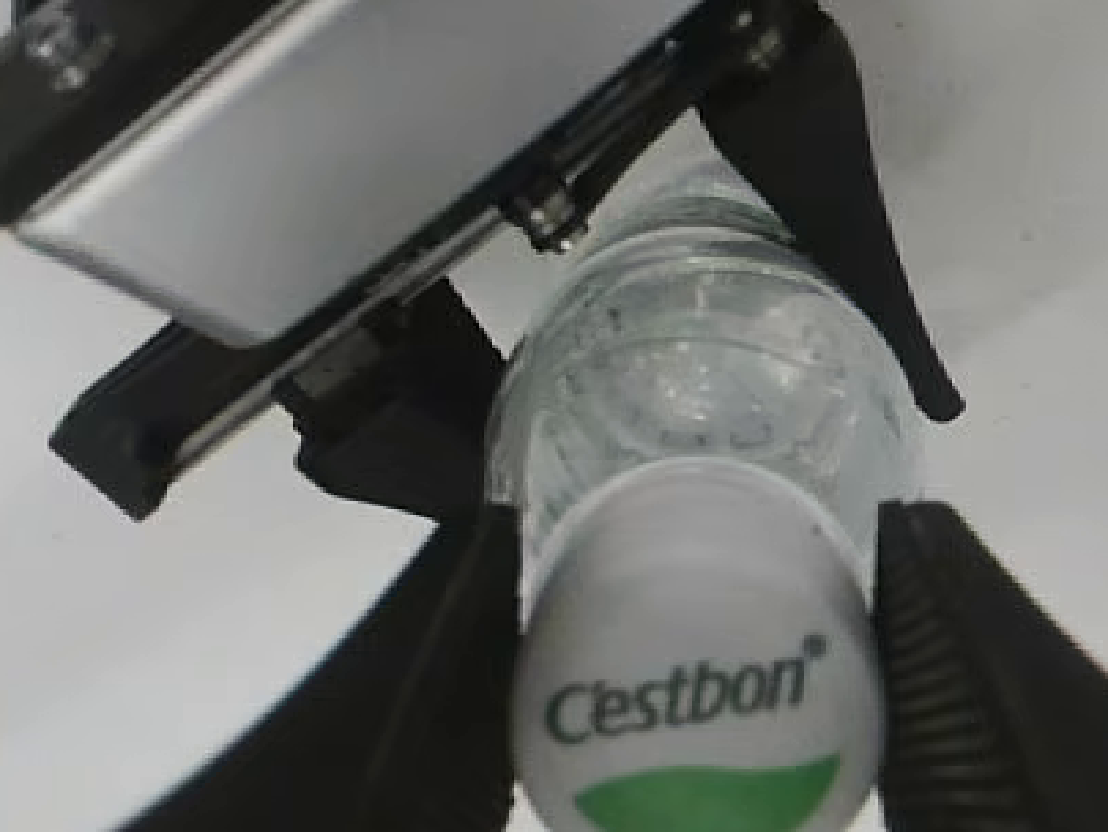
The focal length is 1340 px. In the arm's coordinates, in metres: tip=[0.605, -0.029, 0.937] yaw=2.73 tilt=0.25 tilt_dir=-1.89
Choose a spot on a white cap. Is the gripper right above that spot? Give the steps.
White cap: pixel (696, 712)
Spot straight below the gripper: (703, 603)
Gap right in the picture ≈ -0.001 m
Gap up in the picture ≈ 0.000 m
Picture right, in the arm's axes = (cos(yaw), sin(yaw)) = (cos(2.73), sin(2.73)) = (-0.916, 0.400)
Picture up, in the arm's axes = (-sin(yaw), cos(yaw)) = (-0.400, -0.916)
Move = gap right * picture right + gap up * picture up = -0.001 * (-0.916, 0.400) + 0.000 * (-0.400, -0.916) = (0.001, 0.000) m
Target = tip + move = (0.605, -0.029) + (0.001, 0.000) = (0.606, -0.029) m
Length of the move = sqrt(0.001^2 + 0.000^2) = 0.001 m
Lined up (within 0.02 m)? 0.001 < 0.02, so yes
